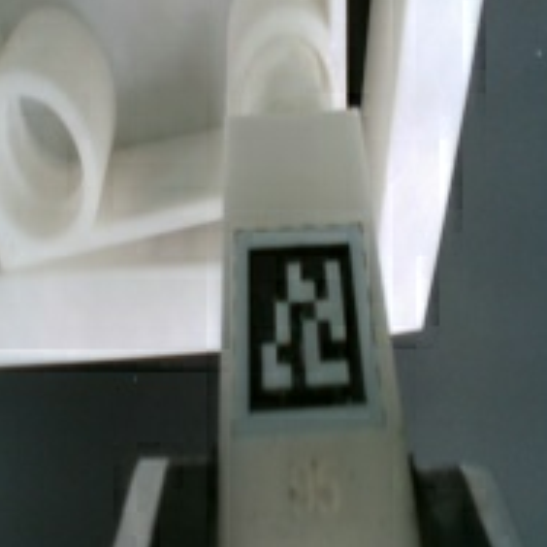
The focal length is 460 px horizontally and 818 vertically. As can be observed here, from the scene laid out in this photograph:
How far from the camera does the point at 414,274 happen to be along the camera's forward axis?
0.479 feet

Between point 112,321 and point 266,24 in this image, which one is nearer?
point 266,24

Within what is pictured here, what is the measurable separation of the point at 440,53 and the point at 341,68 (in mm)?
28

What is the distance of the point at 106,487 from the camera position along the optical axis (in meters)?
0.215

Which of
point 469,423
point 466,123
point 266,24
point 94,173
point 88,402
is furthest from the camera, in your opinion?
point 469,423

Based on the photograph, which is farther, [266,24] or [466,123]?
[466,123]

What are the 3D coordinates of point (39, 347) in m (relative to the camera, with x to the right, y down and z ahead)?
(-0.073, 0.013, 0.146)

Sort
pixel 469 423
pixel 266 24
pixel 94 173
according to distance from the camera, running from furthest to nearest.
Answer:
pixel 469 423 → pixel 94 173 → pixel 266 24

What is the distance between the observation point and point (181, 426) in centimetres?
20.5

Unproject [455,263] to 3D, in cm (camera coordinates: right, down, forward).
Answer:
(7.4, -0.2, 18.6)

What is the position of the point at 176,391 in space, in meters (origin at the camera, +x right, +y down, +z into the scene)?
(-0.041, 0.028, 0.197)

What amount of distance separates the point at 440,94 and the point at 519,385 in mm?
128

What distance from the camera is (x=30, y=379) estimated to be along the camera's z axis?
188 mm

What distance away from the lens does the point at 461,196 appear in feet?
0.573

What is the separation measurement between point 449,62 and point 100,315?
0.111 metres

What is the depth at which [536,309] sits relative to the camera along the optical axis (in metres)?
0.200

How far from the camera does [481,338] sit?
0.666 feet

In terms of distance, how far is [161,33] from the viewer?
0.143 meters

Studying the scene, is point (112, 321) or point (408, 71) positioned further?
point (112, 321)

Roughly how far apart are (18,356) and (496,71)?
0.166 m

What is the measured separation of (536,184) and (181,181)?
0.440ft

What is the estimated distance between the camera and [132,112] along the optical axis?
151mm

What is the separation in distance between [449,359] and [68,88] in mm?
164
